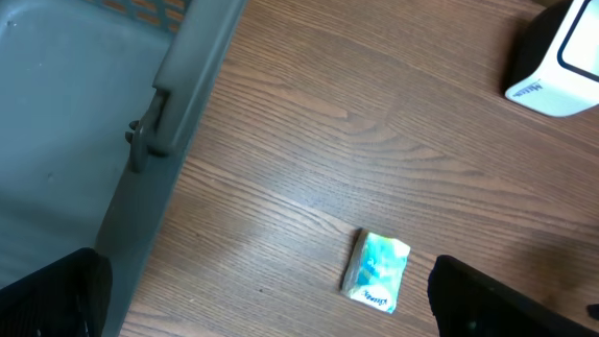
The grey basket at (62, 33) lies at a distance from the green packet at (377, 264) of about 0.427 m.
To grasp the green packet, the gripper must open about 0.053 m.
